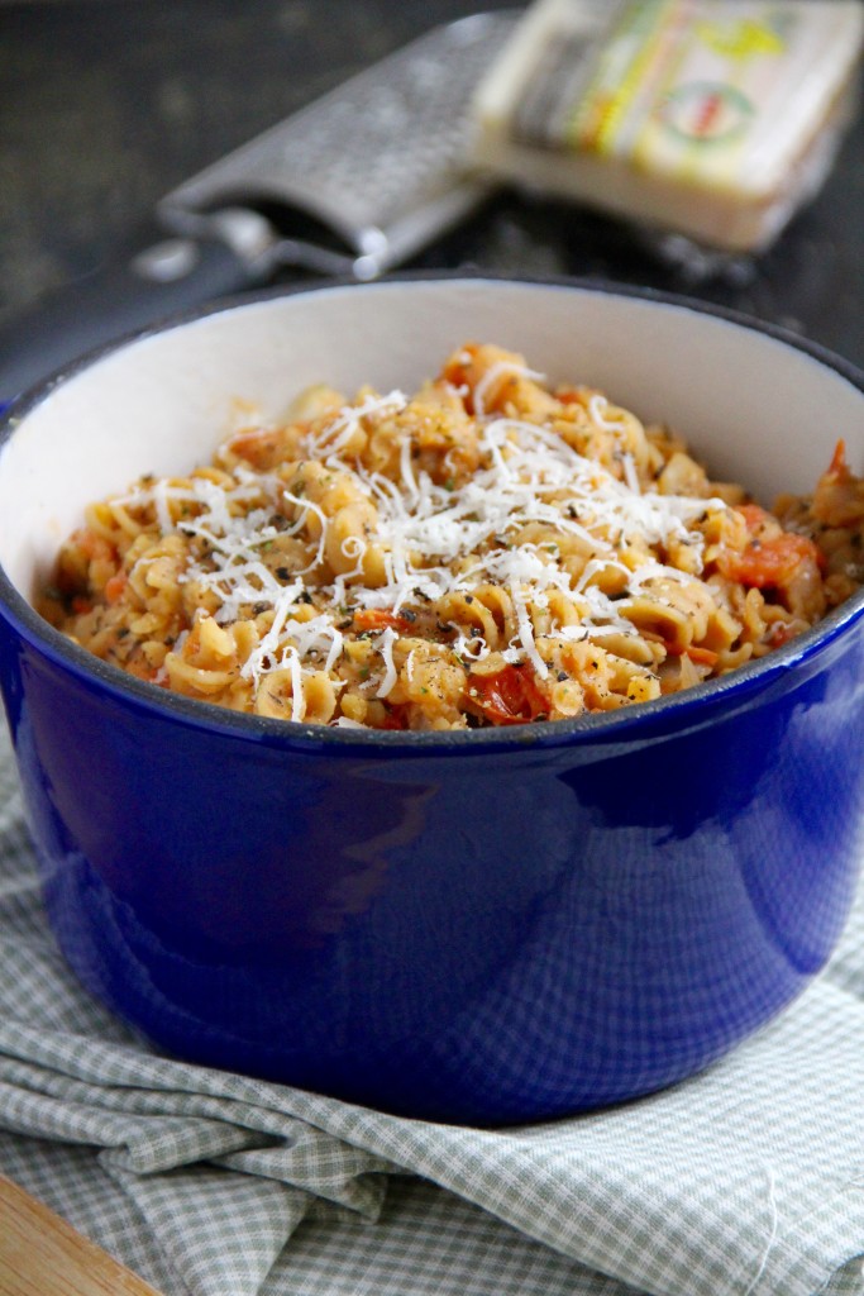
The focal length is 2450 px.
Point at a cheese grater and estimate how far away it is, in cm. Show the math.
Pixel: (358, 162)
Endpoints: (178, 232), (516, 14)
Apparent size = sqrt((516 - 178)^2 + (232 - 14)^2) = 402 px
Actual size: about 11.5 cm
Depth = focal length * actual size / apparent size = 2450 * 11.5 / 402 = 70.1 cm
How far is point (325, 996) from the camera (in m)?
0.406
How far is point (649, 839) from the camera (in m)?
0.395
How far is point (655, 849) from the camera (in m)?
0.396
